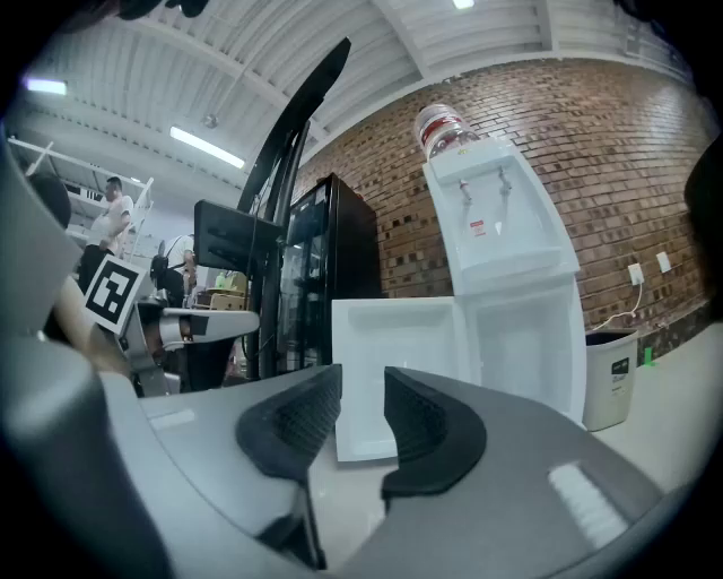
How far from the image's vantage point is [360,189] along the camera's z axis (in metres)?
1.180

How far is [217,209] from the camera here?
335 millimetres

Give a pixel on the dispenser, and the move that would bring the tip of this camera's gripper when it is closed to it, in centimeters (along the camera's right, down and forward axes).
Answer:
(503, 243), offset (34.4, -15.3, 22.8)

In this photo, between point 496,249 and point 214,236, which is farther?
point 214,236

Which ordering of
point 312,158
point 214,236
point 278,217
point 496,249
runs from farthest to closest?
point 312,158 > point 278,217 > point 214,236 > point 496,249

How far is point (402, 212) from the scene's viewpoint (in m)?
0.938

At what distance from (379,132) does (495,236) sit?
151.8cm

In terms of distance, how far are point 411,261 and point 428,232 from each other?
17.8 centimetres

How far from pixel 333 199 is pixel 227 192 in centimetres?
300.7

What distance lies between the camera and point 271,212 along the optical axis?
65.8 centimetres

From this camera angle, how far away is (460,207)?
0.413 meters

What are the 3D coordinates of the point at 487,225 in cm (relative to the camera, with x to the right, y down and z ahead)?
(31.7, -15.2, 36.4)

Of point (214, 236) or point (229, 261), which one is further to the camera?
point (229, 261)

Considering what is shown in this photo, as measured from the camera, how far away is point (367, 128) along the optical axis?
1330 mm

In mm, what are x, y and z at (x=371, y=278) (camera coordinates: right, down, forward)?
(41, -32, 821)

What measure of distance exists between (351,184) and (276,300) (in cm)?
115.3

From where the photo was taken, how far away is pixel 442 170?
1.391 ft

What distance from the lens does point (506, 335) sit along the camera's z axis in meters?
0.288

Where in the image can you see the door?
(367, 348)
